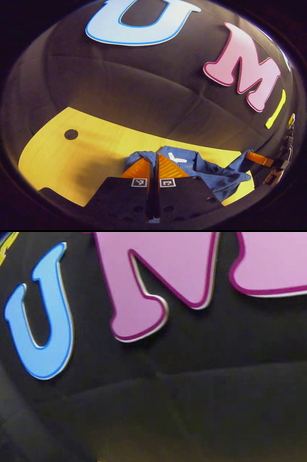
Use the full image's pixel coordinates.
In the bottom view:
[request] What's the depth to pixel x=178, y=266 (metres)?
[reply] 0.258
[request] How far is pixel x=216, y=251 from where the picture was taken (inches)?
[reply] 9.0
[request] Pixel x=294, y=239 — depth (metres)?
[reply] 0.174
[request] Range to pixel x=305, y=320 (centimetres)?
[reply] 19.5
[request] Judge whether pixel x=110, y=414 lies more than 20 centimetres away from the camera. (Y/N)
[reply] Y.
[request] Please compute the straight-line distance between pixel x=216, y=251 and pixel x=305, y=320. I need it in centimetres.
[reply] 12.7
